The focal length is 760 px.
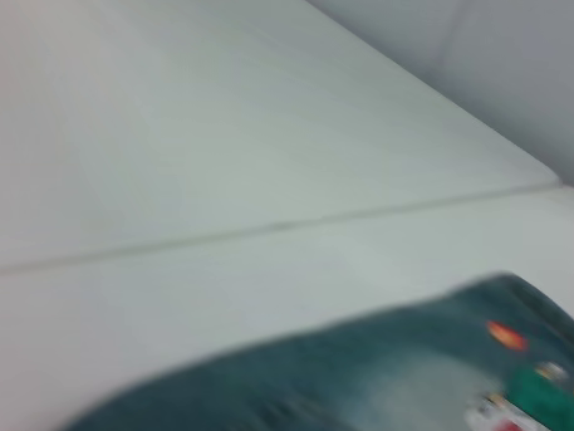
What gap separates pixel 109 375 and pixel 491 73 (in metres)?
0.757

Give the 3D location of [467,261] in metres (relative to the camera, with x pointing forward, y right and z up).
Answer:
(0.653, 0.150, -0.039)

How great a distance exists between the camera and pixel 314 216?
618mm

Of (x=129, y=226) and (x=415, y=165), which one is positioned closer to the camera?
(x=129, y=226)

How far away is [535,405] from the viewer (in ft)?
1.669

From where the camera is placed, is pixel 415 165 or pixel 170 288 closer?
pixel 170 288

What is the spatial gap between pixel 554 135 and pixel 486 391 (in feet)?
1.787

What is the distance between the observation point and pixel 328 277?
553 millimetres

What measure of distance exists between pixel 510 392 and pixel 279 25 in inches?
25.53

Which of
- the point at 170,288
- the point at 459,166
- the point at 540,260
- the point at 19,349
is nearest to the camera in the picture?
the point at 19,349

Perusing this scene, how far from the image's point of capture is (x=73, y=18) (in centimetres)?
77.9

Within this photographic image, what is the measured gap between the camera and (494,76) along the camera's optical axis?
1.004 m

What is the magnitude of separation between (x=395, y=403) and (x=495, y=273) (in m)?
0.237

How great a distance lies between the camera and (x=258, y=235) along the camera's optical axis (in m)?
0.563

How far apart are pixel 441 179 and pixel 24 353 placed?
50.4 cm

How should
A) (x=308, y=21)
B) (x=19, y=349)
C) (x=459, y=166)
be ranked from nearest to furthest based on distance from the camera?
(x=19, y=349) → (x=459, y=166) → (x=308, y=21)

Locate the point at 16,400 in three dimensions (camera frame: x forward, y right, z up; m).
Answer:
(0.355, -0.127, -0.087)

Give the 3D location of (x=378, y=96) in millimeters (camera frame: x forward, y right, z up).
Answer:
(930, 110, 144)

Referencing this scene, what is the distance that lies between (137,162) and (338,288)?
18.2 cm

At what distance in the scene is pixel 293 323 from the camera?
489mm

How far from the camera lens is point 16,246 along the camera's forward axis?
0.449 m

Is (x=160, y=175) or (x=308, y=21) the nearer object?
(x=160, y=175)

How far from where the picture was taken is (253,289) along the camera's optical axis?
0.504m
